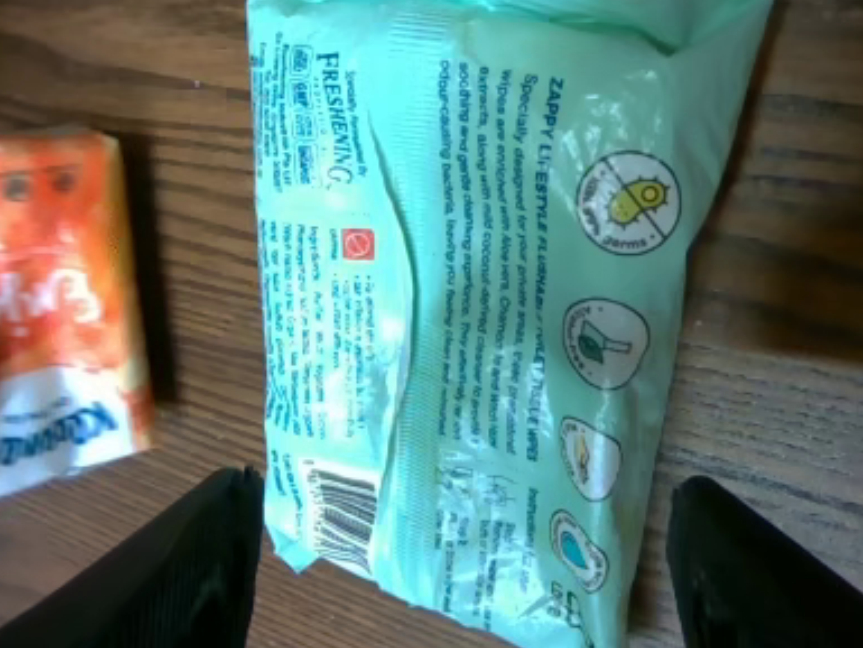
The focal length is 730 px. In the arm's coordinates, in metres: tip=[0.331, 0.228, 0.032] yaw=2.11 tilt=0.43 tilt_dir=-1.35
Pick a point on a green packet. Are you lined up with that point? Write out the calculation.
Green packet: at (478, 227)
Where the gripper would land: (519, 439)
Offset right in the picture ≈ -0.007 m
Offset up in the picture ≈ 0.033 m
Picture right, in the arm's axes = (cos(yaw), sin(yaw)) = (cos(2.11), sin(2.11)) = (-0.513, 0.858)
Picture up, in the arm's axes = (-sin(yaw), cos(yaw)) = (-0.858, -0.513)
Move = offset right × picture right + offset up × picture up = -0.007 × (-0.513, 0.858) + 0.033 × (-0.858, -0.513) = (-0.025, -0.023) m
Target = tip + move = (0.331, 0.228) + (-0.025, -0.023) = (0.306, 0.205) m
Distance to move = √((-0.025)² + (-0.023)²) = 0.034 m
Lined up (within 0.02 m)? 0.034 ≥ 0.02, so no
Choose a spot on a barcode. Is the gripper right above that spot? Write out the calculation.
Barcode: at (348, 512)
Where the gripper would land: (519, 439)
Offset right in the picture ≈ -0.036 m
Offset up in the picture ≈ -0.029 m
Picture right, in the arm's axes = (cos(yaw), sin(yaw)) = (cos(2.11), sin(2.11)) = (-0.513, 0.858)
Picture up, in the arm's axes = (-sin(yaw), cos(yaw)) = (-0.858, -0.513)
Move = offset right × picture right + offset up × picture up = -0.036 × (-0.513, 0.858) + (-0.029) × (-0.858, -0.513) = (0.043, -0.016) m
Target = tip + move = (0.331, 0.228) + (0.043, -0.016) = (0.374, 0.212) m
Distance to move = √(0.043² + (-0.016)²) = 0.046 m
Lined up (within 0.02 m)? 0.046 ≥ 0.02, so no
